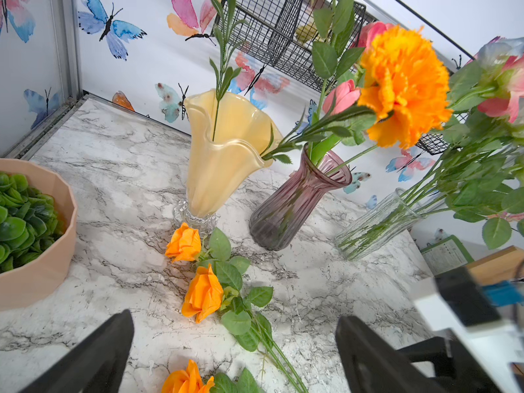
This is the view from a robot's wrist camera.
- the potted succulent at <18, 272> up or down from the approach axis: down
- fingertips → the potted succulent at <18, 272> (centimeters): 22.1
